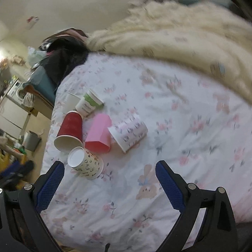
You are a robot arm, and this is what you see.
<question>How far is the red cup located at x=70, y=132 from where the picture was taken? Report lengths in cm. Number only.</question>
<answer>30.4</answer>
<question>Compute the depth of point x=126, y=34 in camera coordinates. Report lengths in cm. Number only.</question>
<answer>54.2</answer>
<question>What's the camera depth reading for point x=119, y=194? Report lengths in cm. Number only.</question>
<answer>23.5</answer>
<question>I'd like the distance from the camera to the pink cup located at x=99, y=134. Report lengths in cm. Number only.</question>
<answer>28.0</answer>
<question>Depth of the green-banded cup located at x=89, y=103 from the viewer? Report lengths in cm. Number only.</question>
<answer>37.5</answer>
